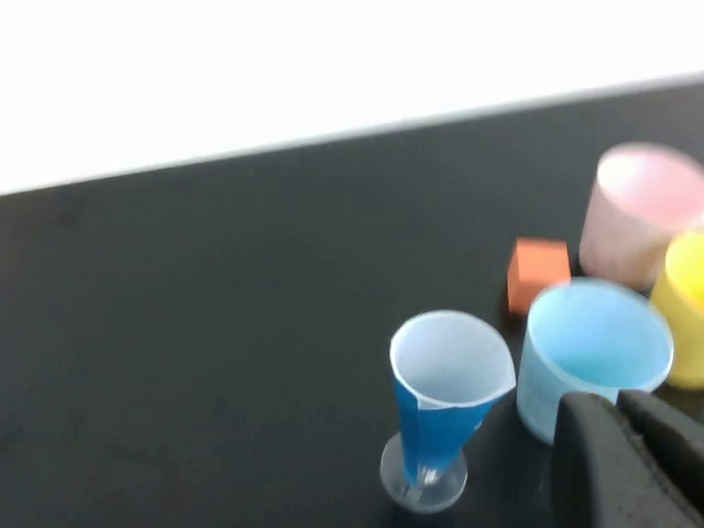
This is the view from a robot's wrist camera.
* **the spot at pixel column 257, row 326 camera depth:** 48.2 centimetres
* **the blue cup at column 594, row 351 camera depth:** 40.9 centimetres
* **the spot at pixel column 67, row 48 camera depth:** 51.4 centimetres
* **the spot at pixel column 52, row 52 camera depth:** 51.1 centimetres
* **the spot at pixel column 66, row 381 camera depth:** 44.5 centimetres
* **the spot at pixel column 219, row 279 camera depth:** 51.2 centimetres
